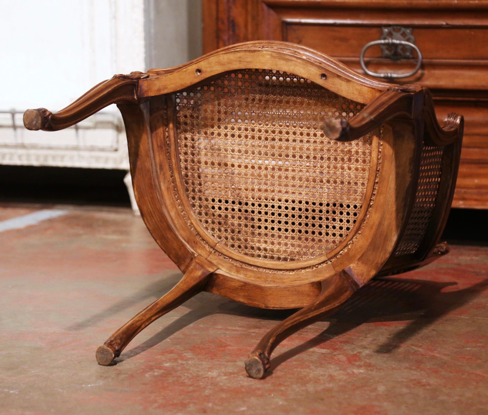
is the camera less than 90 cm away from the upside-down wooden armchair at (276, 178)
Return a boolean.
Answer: False
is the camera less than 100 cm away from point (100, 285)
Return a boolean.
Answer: False
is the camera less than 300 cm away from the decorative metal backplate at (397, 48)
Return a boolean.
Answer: True
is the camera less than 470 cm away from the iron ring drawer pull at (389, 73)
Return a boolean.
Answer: True
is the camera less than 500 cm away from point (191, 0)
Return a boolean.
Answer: True
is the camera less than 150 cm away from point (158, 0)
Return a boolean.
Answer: False
